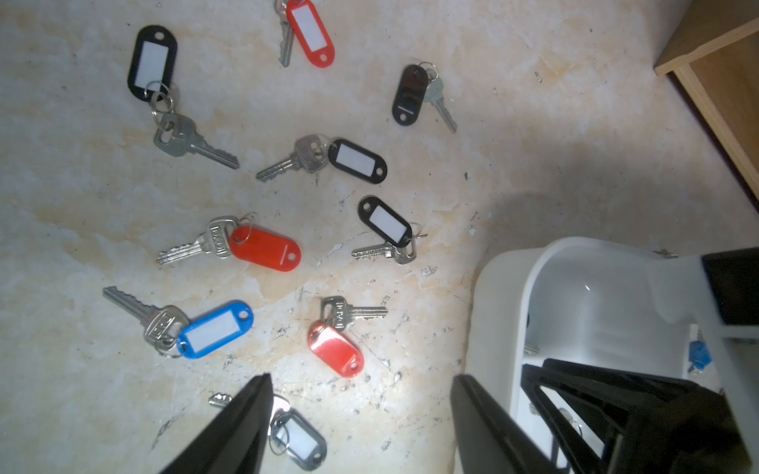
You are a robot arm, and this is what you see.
Measured from the gripper's fingertips, the closer of the small silver metal key @ (185, 142) and the black-tagged key @ (352, 158) is the black-tagged key.
In the image, the black-tagged key @ (352, 158) is, relative to the blue tag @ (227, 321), on the right.
Vertical direction of the blue tag from the black-tagged key @ (352, 158) in the frame: down
